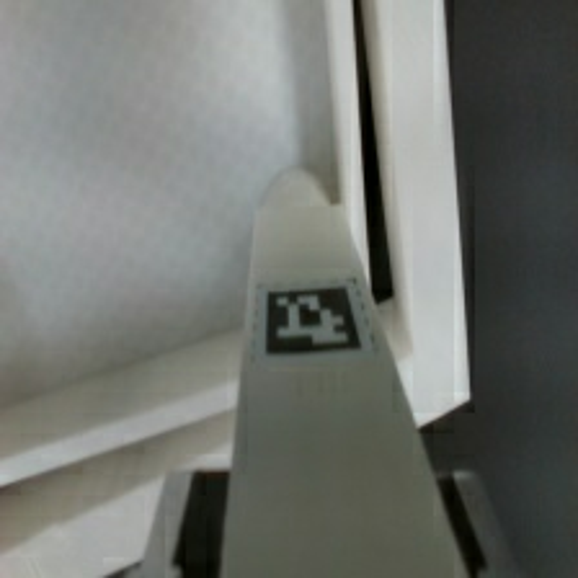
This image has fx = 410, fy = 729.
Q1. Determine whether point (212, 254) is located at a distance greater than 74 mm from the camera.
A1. Yes

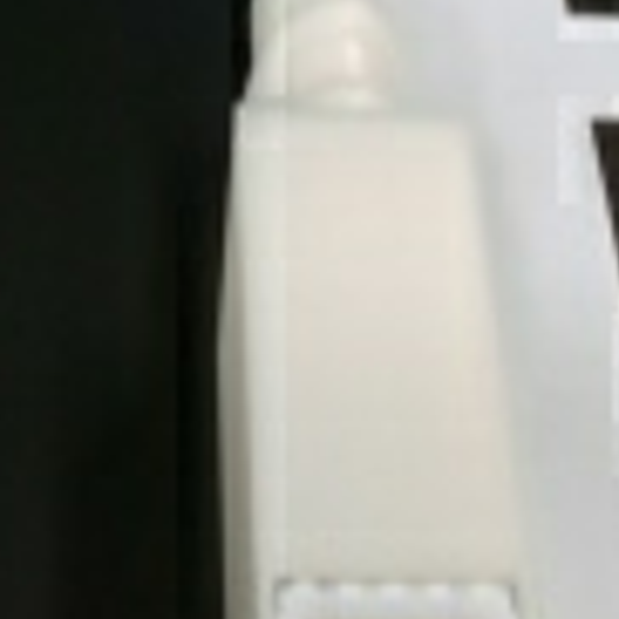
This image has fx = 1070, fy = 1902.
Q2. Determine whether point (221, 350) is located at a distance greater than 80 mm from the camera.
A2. Yes

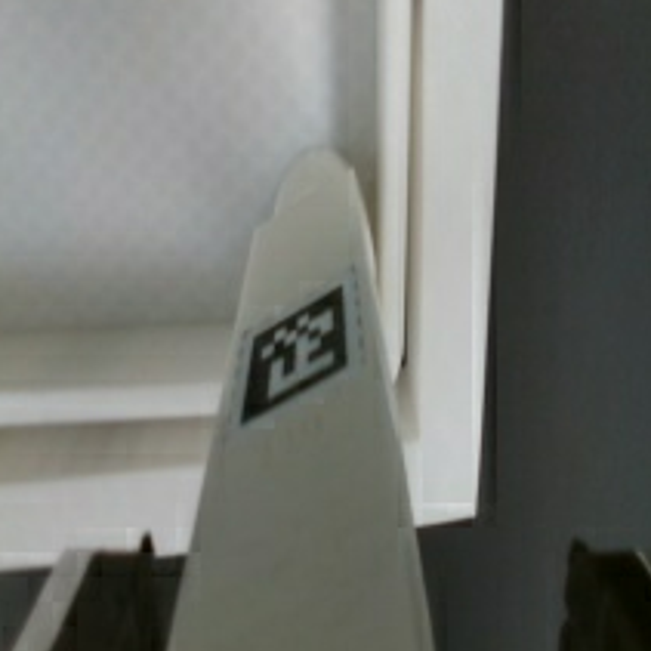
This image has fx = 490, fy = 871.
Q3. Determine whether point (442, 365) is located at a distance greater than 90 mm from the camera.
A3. Yes

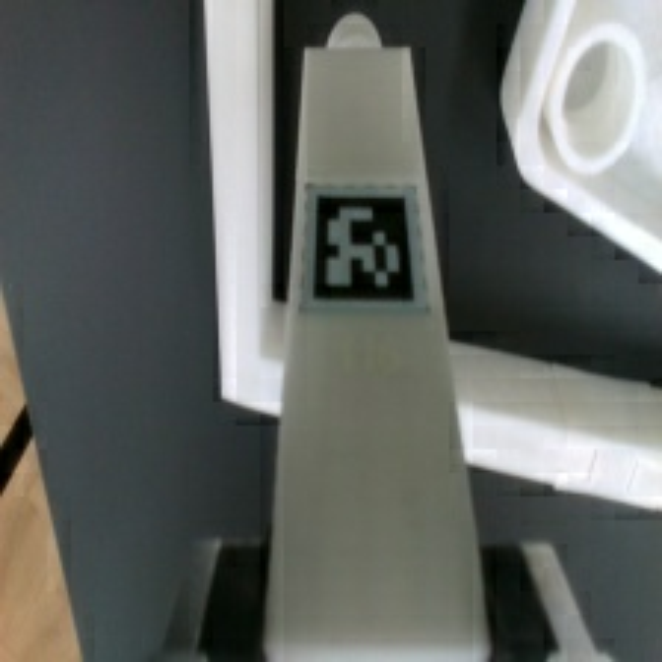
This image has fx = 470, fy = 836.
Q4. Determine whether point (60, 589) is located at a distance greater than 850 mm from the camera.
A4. Yes

